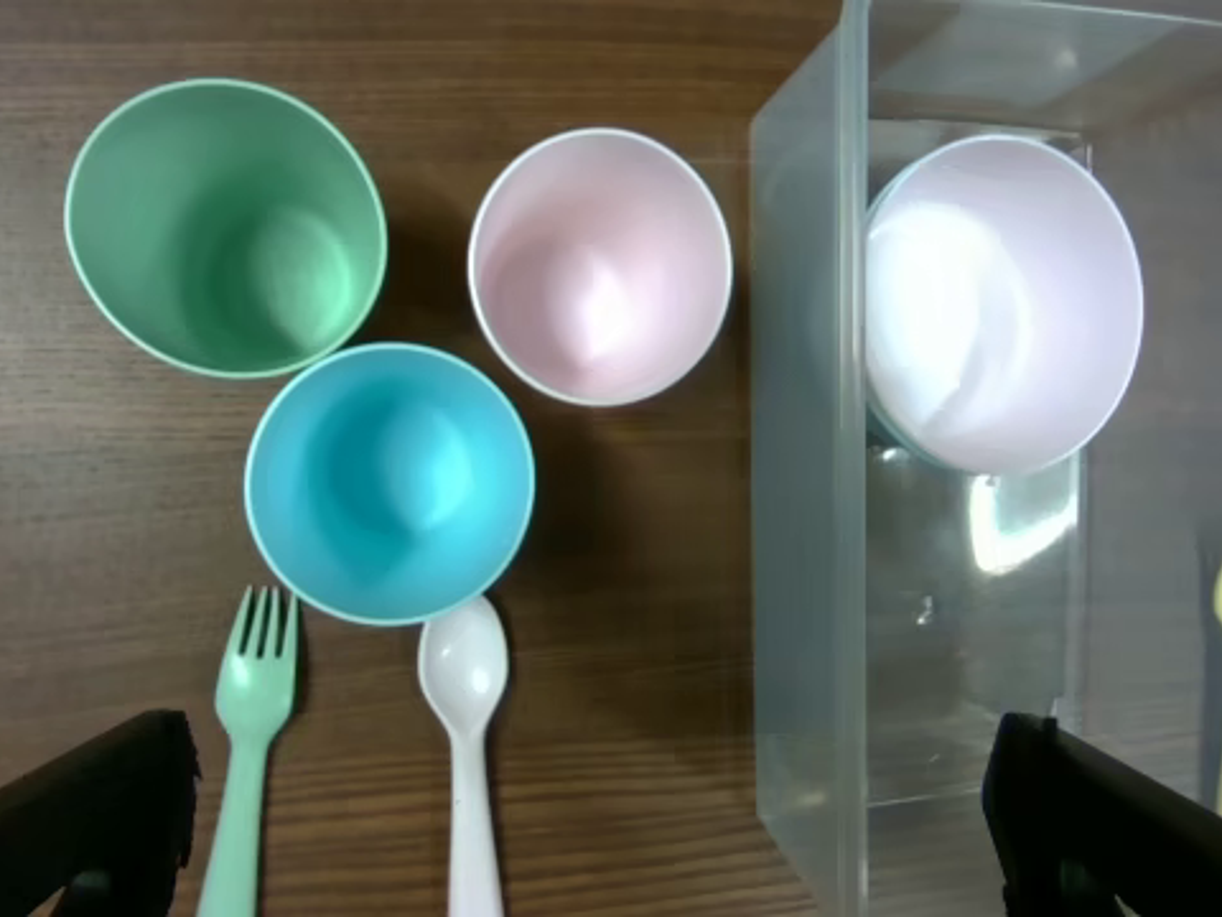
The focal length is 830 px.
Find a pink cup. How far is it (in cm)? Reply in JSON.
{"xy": [602, 263], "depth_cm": 31.1}
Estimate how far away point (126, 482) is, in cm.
28.4
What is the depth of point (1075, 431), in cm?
29.6
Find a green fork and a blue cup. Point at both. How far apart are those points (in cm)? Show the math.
Green fork: at (263, 648), depth ≈ 29.3 cm
Blue cup: at (393, 469), depth ≈ 30.0 cm
Difference across the image ≈ 7.8 cm
Depth difference = 30.0 − 29.3 = 0.7 cm
Total distance = √(difference across the image² + depth difference²) = √(7.8² + 0.7²) = 7.8 cm
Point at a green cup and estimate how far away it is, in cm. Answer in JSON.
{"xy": [227, 238], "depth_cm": 28.0}
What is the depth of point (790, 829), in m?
0.313
